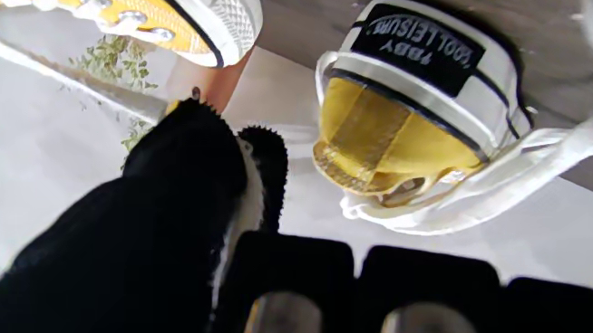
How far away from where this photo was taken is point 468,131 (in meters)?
0.16

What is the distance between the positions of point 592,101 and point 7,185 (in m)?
0.64

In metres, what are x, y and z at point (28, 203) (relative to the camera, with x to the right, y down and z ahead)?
(-0.334, 0.046, 0.606)

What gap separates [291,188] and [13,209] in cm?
37.2

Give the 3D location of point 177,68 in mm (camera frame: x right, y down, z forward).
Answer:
(-130, -107, 532)

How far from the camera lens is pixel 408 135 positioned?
0.538 ft

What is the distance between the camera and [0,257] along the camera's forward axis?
24.37 inches

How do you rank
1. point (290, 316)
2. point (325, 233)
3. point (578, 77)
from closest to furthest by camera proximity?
point (290, 316) < point (578, 77) < point (325, 233)

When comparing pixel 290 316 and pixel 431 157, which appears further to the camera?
pixel 431 157

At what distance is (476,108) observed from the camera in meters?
0.16

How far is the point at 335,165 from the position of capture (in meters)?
0.17

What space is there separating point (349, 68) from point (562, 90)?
0.08 meters

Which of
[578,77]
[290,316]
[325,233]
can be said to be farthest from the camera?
[325,233]

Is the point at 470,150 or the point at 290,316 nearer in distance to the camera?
the point at 290,316

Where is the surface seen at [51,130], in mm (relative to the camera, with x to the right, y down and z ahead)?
(-302, -44, 596)

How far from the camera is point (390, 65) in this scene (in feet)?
0.52

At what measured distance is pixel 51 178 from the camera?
1.956ft

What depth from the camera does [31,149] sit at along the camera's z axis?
605 millimetres

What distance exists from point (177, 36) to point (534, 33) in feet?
0.46

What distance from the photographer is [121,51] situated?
0.55 m

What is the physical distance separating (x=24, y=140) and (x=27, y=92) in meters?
0.06
